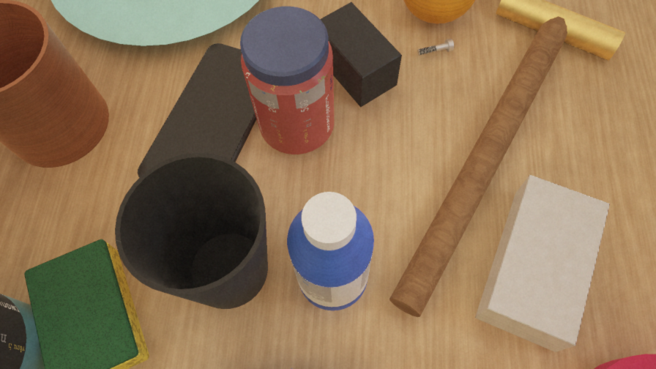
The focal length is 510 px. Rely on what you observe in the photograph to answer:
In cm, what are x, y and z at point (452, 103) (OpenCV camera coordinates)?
(11.1, -7.2, 45.9)

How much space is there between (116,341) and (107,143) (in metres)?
0.180

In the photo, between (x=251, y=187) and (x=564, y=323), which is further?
(x=564, y=323)

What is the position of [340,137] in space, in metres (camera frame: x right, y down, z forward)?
(0.011, -0.041, 0.448)

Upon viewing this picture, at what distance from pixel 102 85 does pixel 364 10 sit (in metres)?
0.260

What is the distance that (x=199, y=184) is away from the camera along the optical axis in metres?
0.344

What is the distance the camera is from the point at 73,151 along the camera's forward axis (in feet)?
1.423

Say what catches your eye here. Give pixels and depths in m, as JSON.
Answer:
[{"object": "cup", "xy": [195, 230], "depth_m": 0.387}, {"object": "jar", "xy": [289, 77], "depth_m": 0.342}, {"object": "sponge", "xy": [86, 311], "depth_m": 0.362}, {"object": "bottle", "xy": [331, 251], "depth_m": 0.291}]

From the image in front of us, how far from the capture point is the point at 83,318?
36.0 cm

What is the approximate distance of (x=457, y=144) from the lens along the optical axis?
442mm

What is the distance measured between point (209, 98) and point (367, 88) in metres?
0.141

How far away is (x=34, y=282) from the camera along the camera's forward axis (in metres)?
0.372

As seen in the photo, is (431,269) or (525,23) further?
(525,23)

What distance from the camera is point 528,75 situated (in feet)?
1.441

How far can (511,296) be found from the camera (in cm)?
35.1

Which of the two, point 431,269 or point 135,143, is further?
point 135,143

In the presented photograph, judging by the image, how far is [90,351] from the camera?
0.351m
